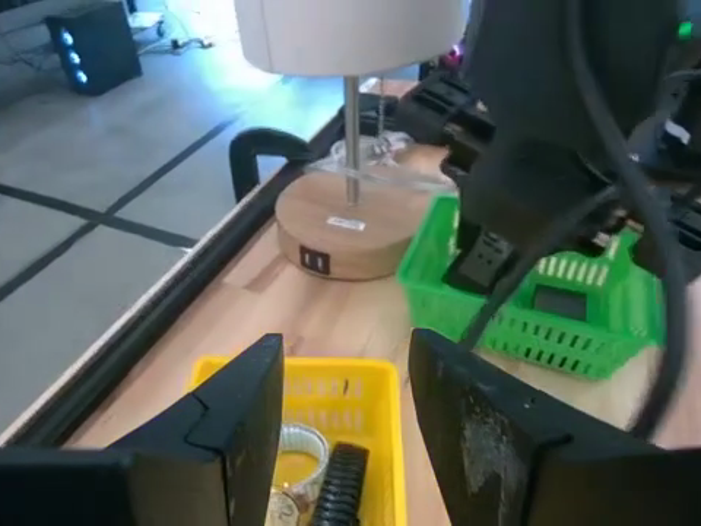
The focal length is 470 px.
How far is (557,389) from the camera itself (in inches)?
12.35

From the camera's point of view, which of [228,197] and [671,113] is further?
[228,197]

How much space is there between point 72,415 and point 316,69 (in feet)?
0.875

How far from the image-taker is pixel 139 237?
1.860m

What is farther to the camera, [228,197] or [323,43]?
[228,197]

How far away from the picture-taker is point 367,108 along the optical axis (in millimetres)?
609

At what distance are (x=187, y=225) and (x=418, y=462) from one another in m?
1.812

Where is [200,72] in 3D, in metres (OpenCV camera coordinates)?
(-1.070, -1.358, 3.289)

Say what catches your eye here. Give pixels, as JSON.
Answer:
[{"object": "silvery ring", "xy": [298, 446]}]

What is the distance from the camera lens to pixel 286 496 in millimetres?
229

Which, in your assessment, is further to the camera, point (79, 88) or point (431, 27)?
point (79, 88)

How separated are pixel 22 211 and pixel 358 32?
91.37 inches

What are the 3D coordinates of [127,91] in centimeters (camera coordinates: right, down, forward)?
(-152.1, -117.1, 309.8)

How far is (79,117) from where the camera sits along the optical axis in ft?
9.201

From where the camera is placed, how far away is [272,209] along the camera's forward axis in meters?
0.467

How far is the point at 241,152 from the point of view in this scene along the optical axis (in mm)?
531

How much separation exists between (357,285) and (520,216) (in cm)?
19.0

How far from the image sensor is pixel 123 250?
1.802 metres
